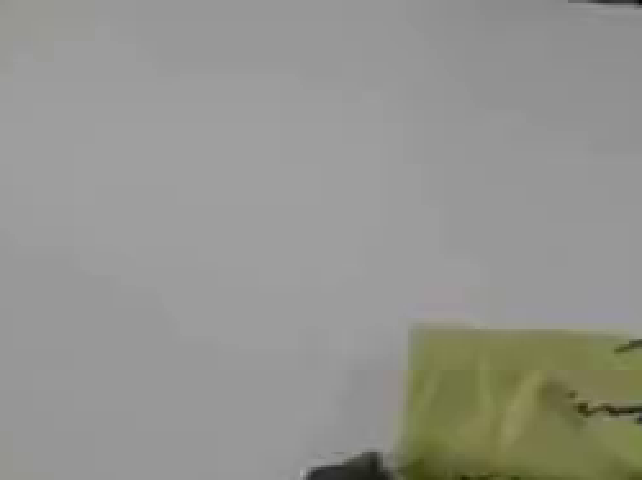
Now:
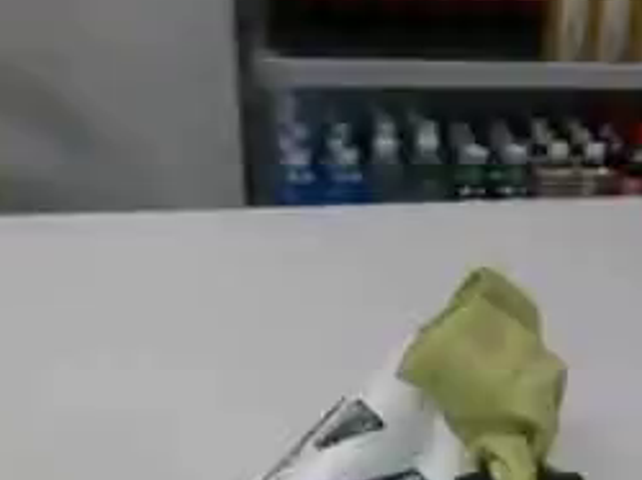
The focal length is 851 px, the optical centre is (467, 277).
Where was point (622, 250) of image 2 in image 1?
out of view
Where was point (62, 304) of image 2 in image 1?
[259, 48]
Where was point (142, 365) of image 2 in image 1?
[331, 106]
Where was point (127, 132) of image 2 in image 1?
out of view
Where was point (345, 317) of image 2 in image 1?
[539, 91]
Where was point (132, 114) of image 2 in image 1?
out of view
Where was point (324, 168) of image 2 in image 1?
hidden
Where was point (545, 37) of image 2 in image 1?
out of view
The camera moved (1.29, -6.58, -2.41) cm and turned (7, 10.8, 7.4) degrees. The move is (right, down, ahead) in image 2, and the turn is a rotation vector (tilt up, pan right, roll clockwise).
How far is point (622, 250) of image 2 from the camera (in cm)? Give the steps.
In image 1: out of view, so can't triangulate
Estimated depth: about 60.2 cm
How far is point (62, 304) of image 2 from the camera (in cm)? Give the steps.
In image 1: (259, 48)
Lens distortion: small
With the camera's turn undone = (259, 48) rotated by (-7, -10.8, -7.4) degrees = (63, 185)
Shift in y = 185 - 304 = -119 px
Pixels from centre = 185 - 277 = -92 px
Depth = (focal length * move down - pixels from centre * move ahead) / shift = (851 * (-6.58) - (-92) * (-2.41)) / (-119) = (-5599.58 - 221.72) / (-119) = -5821.3 / (-119) = 48.9 cm
